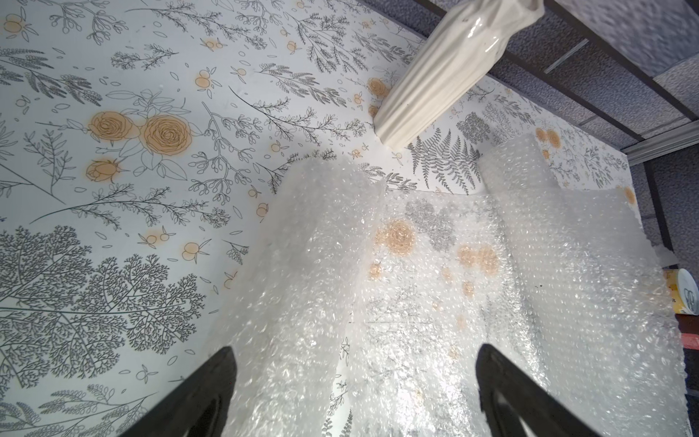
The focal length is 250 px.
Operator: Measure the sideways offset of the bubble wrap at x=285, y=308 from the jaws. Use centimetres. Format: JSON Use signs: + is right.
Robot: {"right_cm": -5}
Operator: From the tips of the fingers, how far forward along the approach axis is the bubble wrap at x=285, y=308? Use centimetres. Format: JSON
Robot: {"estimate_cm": 6}
